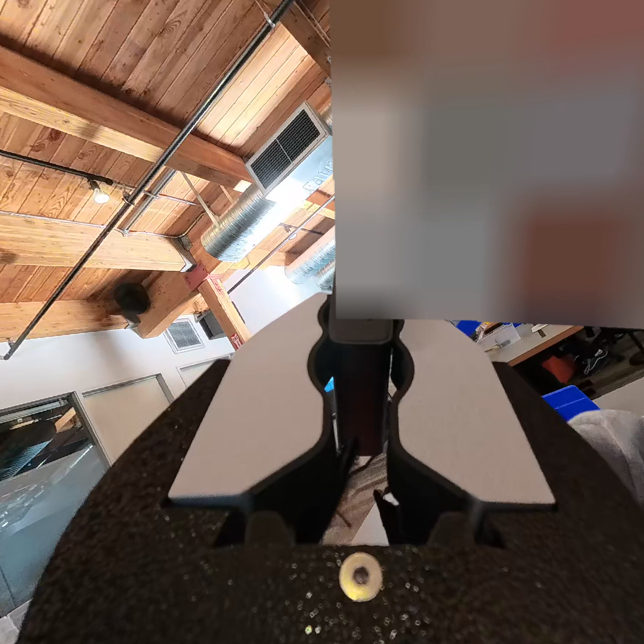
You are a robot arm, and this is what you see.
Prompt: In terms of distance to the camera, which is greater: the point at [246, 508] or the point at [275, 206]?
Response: point at [275, 206]

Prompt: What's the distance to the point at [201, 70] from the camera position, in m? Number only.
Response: 2.70

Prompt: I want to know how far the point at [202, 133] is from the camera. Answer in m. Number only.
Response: 3.21

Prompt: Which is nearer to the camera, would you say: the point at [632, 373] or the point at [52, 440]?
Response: point at [632, 373]

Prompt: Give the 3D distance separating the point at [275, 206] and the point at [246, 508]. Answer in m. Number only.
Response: 3.26

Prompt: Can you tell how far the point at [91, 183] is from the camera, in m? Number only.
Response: 2.93

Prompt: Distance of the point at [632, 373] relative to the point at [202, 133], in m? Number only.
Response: 3.87

